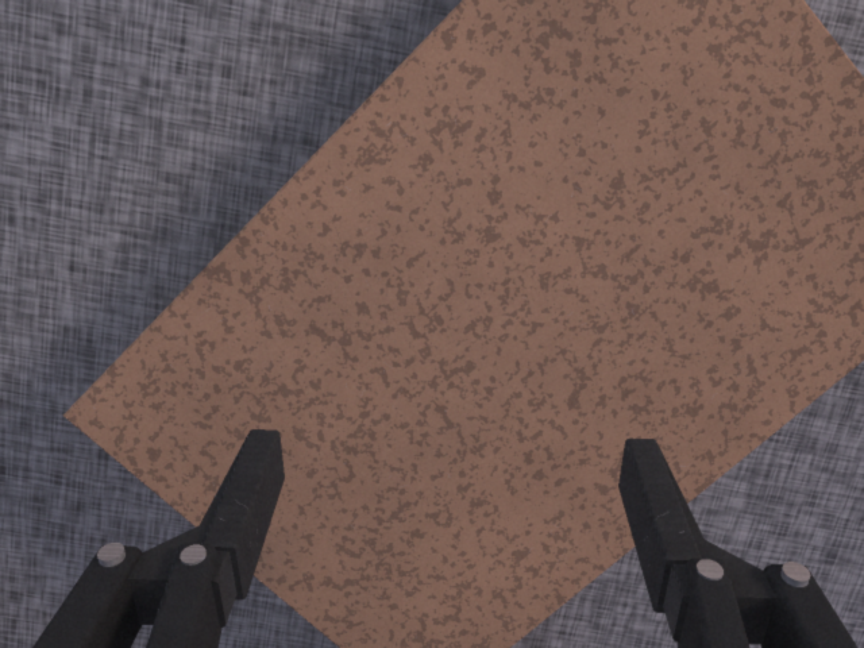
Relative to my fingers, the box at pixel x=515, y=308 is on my right.
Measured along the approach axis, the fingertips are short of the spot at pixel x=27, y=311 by 13.2 centimetres.
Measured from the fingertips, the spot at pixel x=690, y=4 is 14.9 centimetres away.
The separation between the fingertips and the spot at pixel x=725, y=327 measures 11.8 centimetres.
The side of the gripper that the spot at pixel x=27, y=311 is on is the left.
